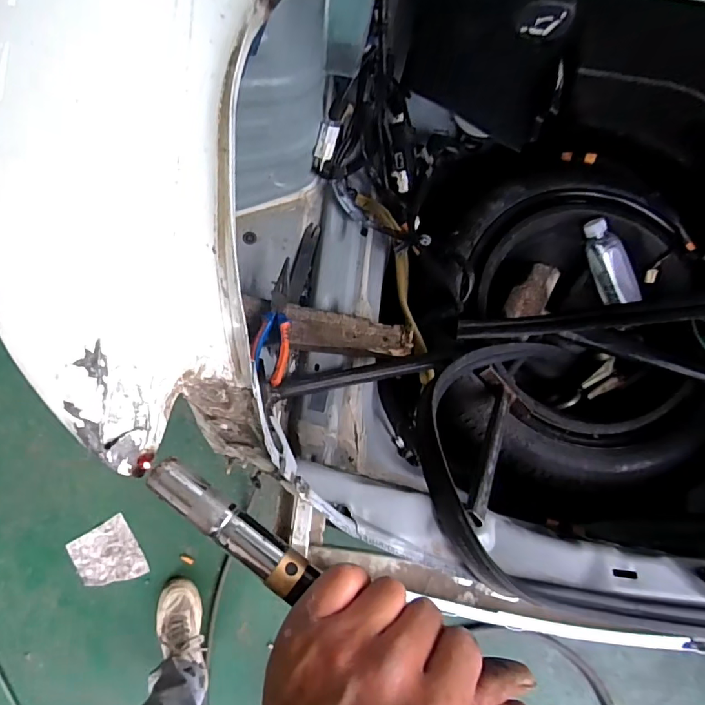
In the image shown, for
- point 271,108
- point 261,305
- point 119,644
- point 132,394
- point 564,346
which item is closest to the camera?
point 132,394

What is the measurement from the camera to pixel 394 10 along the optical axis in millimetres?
996

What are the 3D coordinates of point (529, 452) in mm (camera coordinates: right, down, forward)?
(268, 162, 778)

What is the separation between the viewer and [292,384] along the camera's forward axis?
0.729m

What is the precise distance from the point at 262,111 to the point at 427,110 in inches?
19.02

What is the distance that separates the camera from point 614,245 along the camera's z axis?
3.046ft

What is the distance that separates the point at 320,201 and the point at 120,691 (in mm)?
1182

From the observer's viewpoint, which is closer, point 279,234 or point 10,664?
point 279,234

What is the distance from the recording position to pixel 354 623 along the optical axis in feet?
0.697

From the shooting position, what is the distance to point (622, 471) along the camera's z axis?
0.782 meters

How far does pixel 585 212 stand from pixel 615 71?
26.2 centimetres

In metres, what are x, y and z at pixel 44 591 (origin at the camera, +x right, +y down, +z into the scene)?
(-0.755, 0.583, 1.021)

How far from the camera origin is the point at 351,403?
76.0 cm

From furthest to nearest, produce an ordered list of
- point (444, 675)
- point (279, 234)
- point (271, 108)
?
point (279, 234) > point (271, 108) > point (444, 675)

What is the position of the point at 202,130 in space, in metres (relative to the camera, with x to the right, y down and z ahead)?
(-0.082, -0.117, 0.259)

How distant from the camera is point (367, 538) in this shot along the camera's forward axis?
48.1 cm

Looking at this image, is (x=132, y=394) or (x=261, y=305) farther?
(x=261, y=305)

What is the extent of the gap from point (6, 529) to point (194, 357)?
116.4 cm

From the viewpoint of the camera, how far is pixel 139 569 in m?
1.062

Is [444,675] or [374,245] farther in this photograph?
[374,245]

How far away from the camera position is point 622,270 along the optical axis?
0.933 meters

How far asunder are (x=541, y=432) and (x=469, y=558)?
0.342 m

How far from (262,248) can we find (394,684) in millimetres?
702
